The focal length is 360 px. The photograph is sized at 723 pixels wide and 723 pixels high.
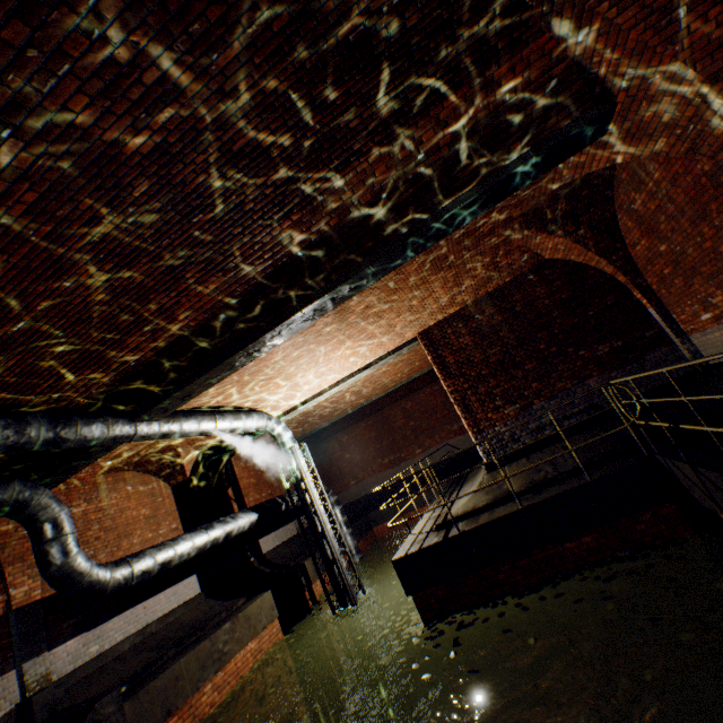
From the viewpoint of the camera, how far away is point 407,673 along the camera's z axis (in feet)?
40.3

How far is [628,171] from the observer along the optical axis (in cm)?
657

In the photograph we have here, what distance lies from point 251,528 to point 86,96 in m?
10.6

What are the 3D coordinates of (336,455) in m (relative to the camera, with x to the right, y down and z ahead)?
(-1.48, 5.50, 21.06)

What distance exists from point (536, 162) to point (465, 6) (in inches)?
86.8

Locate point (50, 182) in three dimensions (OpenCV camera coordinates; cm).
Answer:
(-244, -141, 284)

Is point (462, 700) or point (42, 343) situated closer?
point (42, 343)

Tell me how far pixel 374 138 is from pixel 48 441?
6.17 metres

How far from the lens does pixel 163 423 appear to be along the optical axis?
720cm

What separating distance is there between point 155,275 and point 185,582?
33.6 feet

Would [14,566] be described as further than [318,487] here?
No

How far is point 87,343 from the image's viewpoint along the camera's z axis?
483 cm

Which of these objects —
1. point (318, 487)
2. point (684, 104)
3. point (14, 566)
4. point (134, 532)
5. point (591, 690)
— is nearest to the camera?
point (684, 104)

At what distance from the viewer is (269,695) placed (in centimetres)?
869

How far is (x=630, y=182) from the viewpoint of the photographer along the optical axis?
6676 mm

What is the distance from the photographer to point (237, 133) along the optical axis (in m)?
3.20

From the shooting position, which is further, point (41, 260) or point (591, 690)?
point (591, 690)

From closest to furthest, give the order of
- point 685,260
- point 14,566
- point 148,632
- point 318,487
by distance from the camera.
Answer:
point 685,260, point 14,566, point 148,632, point 318,487

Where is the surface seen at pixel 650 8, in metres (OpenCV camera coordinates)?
(2.76, -3.37, 3.46)

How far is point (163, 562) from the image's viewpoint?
767 cm

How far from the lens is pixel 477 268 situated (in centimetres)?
831

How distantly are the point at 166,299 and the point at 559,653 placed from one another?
8300 mm

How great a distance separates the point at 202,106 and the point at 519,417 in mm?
8493
